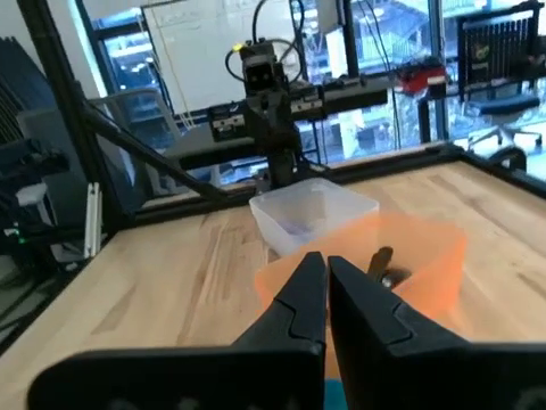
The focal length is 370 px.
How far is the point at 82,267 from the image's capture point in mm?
642

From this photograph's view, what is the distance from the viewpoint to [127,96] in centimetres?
207.8

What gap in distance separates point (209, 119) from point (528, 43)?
233.3 centimetres

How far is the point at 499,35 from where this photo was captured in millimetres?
2041

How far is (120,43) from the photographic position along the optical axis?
3.462m

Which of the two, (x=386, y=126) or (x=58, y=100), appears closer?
(x=58, y=100)

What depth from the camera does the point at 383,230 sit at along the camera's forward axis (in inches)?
16.94

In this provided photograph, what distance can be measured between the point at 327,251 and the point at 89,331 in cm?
30.0

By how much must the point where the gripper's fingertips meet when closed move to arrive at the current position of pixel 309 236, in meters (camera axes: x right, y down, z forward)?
(0.025, 0.018, 0.317)

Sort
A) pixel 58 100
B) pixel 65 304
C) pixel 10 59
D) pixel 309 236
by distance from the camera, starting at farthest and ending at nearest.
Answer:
pixel 10 59 → pixel 58 100 → pixel 65 304 → pixel 309 236

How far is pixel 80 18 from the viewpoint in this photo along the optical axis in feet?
10.970

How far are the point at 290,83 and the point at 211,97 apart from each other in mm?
2830

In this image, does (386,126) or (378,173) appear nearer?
(378,173)

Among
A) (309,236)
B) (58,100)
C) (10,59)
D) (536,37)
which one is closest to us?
(309,236)

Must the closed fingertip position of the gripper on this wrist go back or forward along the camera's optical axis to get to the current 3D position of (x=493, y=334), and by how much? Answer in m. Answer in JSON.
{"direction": "forward", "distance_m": 0.197}

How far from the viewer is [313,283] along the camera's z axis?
0.271ft

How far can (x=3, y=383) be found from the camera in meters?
0.397

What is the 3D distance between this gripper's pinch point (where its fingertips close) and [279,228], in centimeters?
35.9

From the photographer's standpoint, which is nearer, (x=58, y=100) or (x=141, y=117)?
(x=58, y=100)

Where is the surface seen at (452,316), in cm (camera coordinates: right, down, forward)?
(17.1, 10.6, 33.9)

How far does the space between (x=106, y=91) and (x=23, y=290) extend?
187.8 cm

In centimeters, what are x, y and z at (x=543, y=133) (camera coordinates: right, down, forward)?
(254.5, -67.1, 328.0)

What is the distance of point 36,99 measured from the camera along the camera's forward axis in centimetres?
292.3

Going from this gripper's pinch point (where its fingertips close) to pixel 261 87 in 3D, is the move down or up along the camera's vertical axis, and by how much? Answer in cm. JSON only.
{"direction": "up", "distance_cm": 20.3}

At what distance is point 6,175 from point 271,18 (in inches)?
108.16

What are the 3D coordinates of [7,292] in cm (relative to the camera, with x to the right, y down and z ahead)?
(-185.8, 61.1, 269.9)

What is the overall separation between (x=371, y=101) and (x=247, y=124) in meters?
0.673
